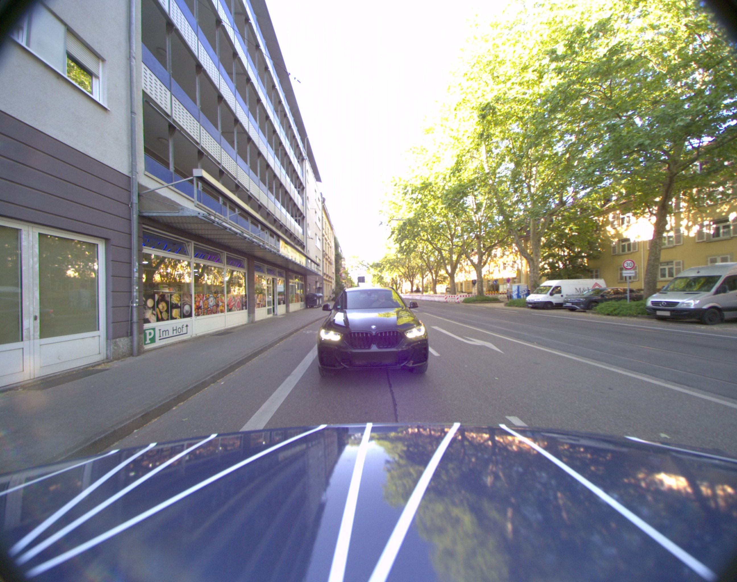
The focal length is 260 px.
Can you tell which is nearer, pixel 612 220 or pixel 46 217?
pixel 46 217

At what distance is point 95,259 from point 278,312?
11.5 meters

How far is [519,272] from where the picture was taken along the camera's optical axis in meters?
44.4

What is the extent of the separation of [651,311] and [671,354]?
8559mm

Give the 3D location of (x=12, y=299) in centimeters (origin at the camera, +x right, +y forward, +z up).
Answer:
(-527, 381, -9)

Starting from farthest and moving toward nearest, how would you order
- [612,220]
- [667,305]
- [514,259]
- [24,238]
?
[514,259] → [612,220] → [667,305] → [24,238]

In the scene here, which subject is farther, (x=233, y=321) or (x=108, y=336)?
(x=233, y=321)

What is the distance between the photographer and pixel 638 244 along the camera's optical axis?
25817 mm

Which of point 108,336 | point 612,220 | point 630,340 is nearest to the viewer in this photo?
point 108,336

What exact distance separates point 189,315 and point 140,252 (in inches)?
94.0

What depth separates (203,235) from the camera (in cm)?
726

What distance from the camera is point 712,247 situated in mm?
20422

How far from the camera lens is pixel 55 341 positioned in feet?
14.4

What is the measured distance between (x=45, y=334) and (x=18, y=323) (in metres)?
0.42

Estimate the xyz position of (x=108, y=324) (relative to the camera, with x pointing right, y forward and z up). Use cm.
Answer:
(-521, 514, -61)

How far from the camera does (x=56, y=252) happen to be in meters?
4.43

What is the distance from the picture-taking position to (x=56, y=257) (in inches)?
173

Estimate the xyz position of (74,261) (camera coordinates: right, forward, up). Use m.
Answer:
(-5.35, 4.69, 0.60)

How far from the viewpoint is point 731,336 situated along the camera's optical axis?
8.93 meters

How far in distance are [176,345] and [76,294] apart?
2.85 meters

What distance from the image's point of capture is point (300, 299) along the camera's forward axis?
22841 millimetres

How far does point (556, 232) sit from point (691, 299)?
74.1 ft

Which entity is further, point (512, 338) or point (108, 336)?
point (512, 338)
